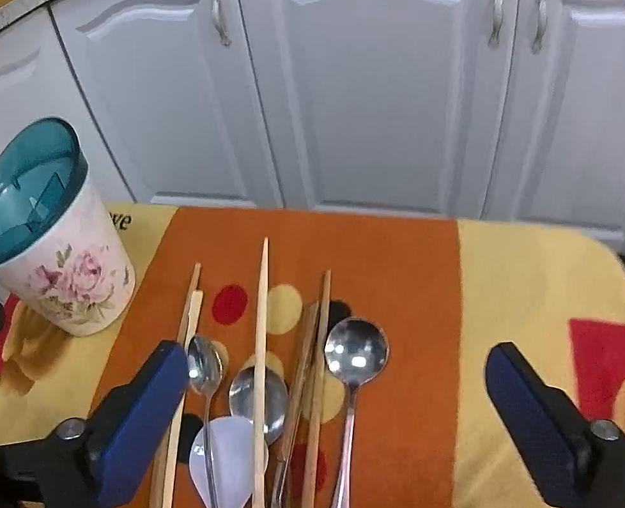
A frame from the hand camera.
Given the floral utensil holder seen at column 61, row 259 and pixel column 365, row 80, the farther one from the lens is pixel column 365, row 80.
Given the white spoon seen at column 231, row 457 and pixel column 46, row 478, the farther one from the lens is the white spoon seen at column 231, row 457.
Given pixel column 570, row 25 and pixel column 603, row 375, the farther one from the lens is pixel column 570, row 25.
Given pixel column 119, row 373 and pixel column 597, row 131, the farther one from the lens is pixel column 597, row 131.
